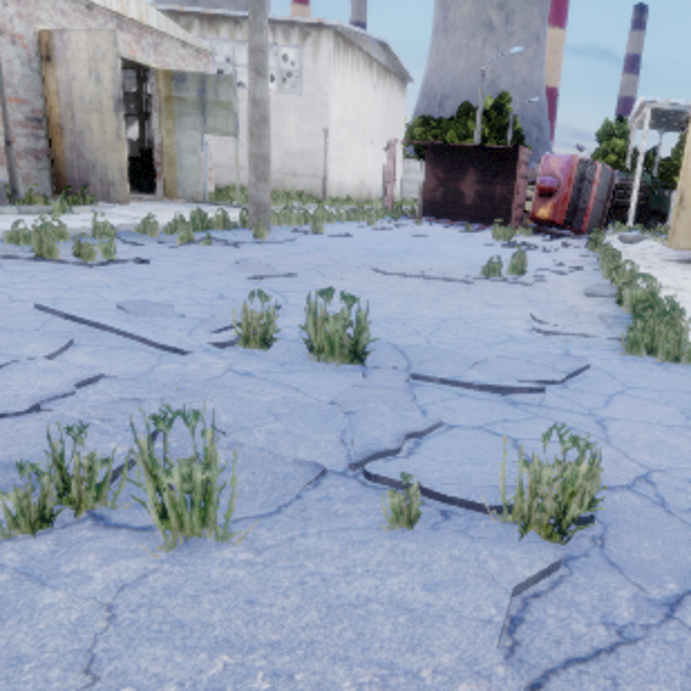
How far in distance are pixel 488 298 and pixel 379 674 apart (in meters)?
8.17

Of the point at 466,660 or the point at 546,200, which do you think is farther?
the point at 546,200

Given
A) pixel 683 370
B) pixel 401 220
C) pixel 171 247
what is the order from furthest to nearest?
pixel 401 220 > pixel 171 247 > pixel 683 370

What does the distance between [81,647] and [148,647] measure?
17 cm

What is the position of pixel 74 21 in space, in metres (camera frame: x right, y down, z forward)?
(-6.70, -8.15, 22.49)

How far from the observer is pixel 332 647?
1.87m

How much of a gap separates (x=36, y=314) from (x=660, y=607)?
5628 mm

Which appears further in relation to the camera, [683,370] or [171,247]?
[171,247]

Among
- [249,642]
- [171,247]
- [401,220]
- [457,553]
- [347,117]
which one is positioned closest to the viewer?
[249,642]

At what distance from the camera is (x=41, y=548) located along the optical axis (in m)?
2.55

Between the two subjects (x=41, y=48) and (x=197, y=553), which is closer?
(x=197, y=553)

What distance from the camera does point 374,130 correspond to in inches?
1828

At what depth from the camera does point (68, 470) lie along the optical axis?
10.3ft

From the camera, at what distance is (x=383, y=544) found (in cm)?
255

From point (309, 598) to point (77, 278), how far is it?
7.04 m

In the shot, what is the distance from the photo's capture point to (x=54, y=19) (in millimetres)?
21763

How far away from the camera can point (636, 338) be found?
6.41 metres

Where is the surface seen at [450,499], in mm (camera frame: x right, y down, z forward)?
(447, 652, 2915)

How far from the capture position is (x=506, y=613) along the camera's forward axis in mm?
2027

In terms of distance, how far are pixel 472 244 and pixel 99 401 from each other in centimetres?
1688

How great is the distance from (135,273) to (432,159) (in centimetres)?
2598

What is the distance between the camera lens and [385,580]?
226cm

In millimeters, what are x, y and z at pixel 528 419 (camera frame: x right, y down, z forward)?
(1134, 457, 4257)
